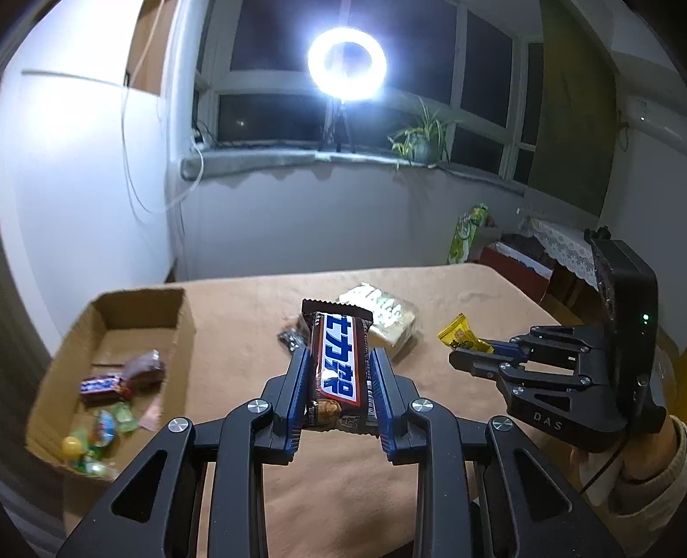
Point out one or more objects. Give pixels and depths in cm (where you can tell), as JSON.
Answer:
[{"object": "brown chocolate bar", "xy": [339, 371], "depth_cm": 10.8}, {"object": "potted plant", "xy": [421, 141], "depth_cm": 84.5}, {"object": "cardboard box", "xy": [141, 302], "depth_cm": 29.2}, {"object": "ring light", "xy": [347, 63]}, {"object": "green bag", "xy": [467, 232], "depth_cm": 103.3}]

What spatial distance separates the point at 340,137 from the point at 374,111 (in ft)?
2.748

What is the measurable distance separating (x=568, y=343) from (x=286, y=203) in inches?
31.96

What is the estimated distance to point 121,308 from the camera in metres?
0.283

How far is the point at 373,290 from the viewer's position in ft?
1.329

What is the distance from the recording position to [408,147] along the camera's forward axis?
2.582 feet

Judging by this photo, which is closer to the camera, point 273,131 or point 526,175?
point 273,131

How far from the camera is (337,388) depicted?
99 millimetres

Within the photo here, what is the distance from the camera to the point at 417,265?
1.124 m

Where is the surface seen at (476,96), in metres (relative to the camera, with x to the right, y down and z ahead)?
(1.025, -1.418, 1.518)

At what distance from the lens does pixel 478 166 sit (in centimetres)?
184.8

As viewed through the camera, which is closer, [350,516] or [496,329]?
[350,516]

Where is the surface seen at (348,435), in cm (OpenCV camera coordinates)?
(0.5, 15.2, 22.9)

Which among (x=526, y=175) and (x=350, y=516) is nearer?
(x=350, y=516)

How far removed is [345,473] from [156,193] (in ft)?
2.438

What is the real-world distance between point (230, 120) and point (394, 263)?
3.954ft

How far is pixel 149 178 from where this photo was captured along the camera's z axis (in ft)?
1.651

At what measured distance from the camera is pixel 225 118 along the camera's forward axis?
3.989 feet
